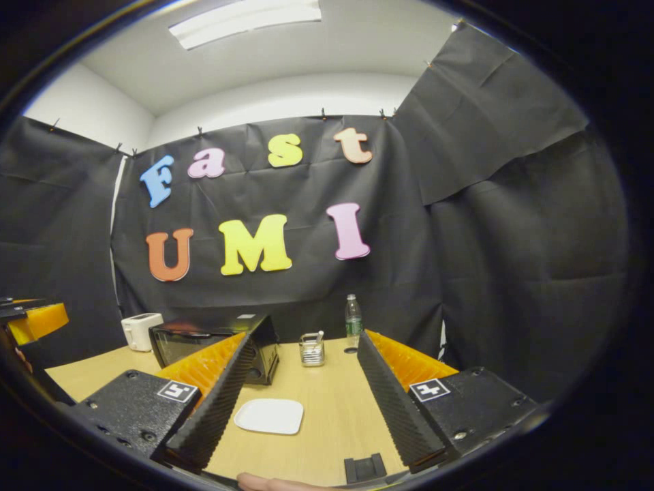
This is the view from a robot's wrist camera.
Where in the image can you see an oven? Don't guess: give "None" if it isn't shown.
(204, 340)

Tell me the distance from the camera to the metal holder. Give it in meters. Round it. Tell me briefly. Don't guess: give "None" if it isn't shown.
Around 0.63 metres.

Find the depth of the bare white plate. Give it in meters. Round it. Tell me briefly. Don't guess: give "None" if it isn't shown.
Around 0.31 metres.

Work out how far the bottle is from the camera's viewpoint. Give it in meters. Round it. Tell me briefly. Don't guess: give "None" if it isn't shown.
The bottle sits about 0.77 metres away.

